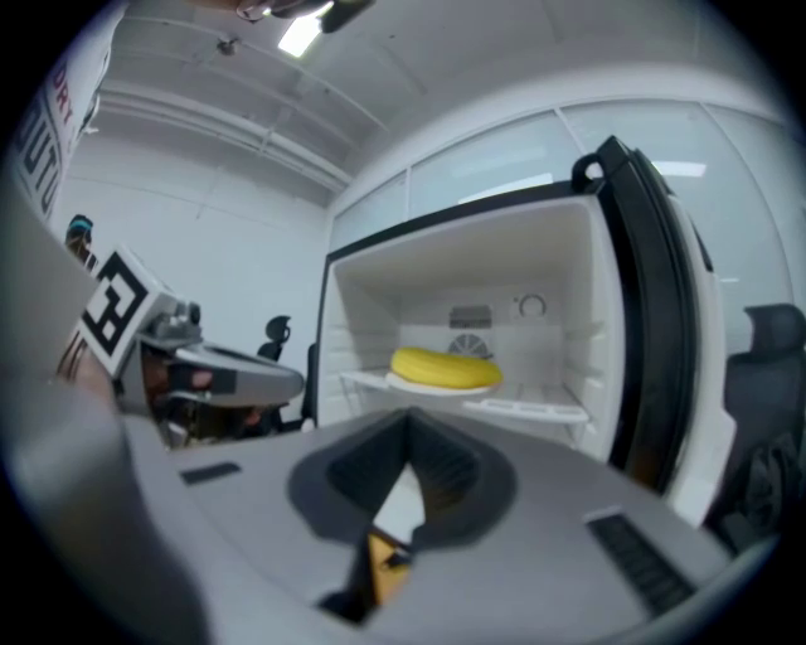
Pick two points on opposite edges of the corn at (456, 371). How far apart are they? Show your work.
Physical span ≈ 14.9 cm
Opposite edges: (391, 361), (502, 379)
Span in the image = √((502 − 391)² + (379 − 361)²) = 112 px
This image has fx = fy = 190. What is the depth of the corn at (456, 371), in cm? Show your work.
Depth = focal length × physical span / span in the image = 190 × 14.9 / 112 = 25.3 cm
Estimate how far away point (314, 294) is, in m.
1.76
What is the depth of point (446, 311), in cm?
38.4
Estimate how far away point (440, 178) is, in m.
1.03
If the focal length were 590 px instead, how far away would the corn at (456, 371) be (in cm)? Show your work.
Depth = focal length × physical span / span in the image = 590 × 14.9 / 112 = 78.5 cm
